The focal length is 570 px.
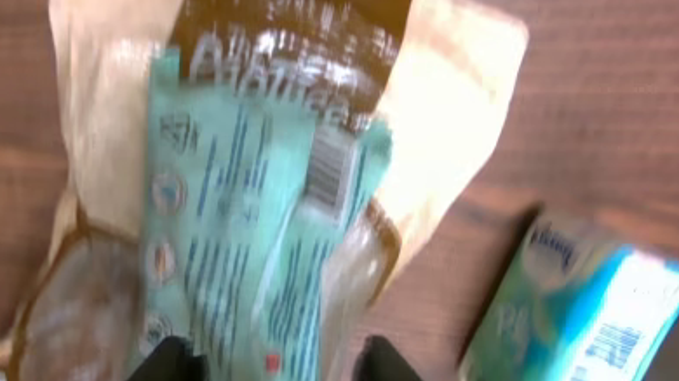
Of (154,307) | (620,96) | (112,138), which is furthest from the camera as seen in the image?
(620,96)

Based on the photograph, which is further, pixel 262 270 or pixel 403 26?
pixel 403 26

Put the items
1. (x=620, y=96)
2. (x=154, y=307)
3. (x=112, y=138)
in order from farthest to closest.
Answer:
(x=620, y=96), (x=112, y=138), (x=154, y=307)

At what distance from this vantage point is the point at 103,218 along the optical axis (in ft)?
0.58

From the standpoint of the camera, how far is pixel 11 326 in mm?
204

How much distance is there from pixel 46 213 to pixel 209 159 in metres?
0.08

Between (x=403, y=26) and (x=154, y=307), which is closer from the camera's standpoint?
(x=154, y=307)

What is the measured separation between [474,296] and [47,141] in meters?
0.17

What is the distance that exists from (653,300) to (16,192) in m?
0.21

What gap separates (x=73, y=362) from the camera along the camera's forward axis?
176 millimetres

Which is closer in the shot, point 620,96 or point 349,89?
point 349,89

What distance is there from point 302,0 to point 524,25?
0.255 feet

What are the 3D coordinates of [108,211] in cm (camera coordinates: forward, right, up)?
(17.8, -7.6, -0.7)

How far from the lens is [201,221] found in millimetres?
156

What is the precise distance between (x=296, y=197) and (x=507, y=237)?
0.09m

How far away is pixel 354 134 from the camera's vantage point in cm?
17.4

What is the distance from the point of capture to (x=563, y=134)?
0.21 meters

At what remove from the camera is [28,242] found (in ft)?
0.65

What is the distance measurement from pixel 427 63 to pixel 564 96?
0.05 m

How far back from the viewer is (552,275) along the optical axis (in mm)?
185

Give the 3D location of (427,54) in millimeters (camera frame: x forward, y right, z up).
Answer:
(192, 29, 45)

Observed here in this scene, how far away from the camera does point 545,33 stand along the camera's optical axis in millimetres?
201

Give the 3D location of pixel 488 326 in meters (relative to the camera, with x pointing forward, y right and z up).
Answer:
(0.214, 0.052, -0.049)
